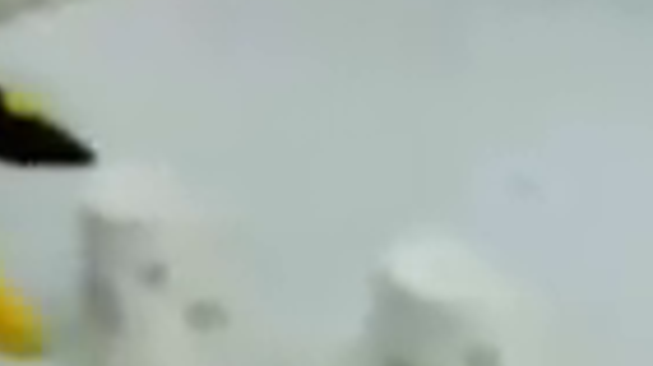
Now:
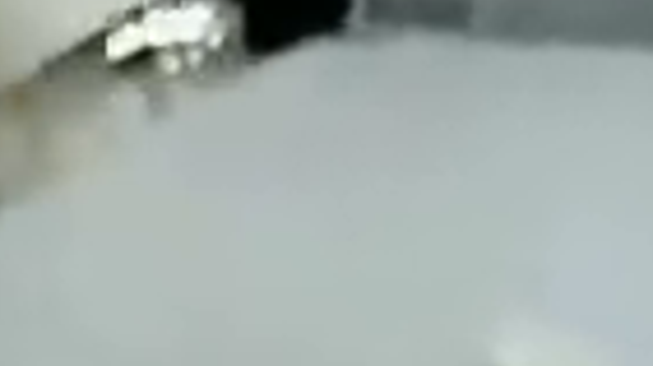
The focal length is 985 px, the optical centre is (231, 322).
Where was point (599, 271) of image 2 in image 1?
[561, 184]
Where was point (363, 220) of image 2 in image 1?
[322, 96]
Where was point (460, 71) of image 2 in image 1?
out of view
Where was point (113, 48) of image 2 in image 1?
out of view
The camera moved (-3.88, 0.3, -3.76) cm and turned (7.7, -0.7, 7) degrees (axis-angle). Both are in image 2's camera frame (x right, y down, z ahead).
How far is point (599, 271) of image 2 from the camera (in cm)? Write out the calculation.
Same point in image 1: (561, 184)
Lens distortion: too large to triangulate
Estimated depth ≈ 57.1 cm
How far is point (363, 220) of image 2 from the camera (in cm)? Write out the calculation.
Same point in image 1: (322, 96)
Lens distortion: small
Without the rotation = (322, 96) rotated by (-7.7, 0.7, -7) degrees = (312, 222)
Disparity in x = 312 − 363 = -51 px
Pixels from centre = 312 − 231 = 81 px
Depth = (focal length × move right − pixels from centre × move ahead) ÷ disparity = (985 × (-3.88) − 81 × (-3.76)) ÷ (-51) = (-3821.8 − (-304.56)) ÷ (-51) = -3517.24 ÷ (-51) = 69.0 cm
